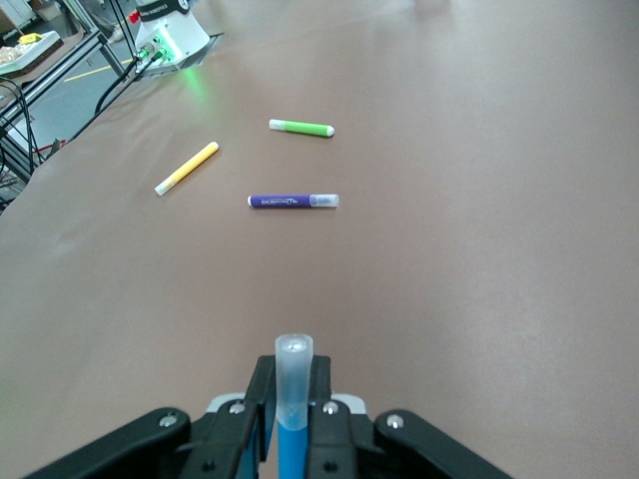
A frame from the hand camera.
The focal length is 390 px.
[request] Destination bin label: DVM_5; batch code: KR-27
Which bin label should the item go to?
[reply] DVM_5
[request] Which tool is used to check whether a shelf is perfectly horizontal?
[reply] A spirit level
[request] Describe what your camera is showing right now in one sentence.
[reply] My black gripper is holding a blue marker with a translucent cap above a brown surface where three other markers lie, with a white robot base and some cables at the upper left.
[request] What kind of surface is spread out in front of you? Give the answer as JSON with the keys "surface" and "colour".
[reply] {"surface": "smooth, covered tabletop", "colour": "brown"}
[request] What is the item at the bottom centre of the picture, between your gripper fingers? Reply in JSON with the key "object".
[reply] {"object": "blue marker with a translucent cap"}
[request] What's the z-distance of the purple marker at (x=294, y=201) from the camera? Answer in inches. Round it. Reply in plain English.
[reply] From the viewpoint of this photo, the purple marker at (x=294, y=201) is 20 inches away.
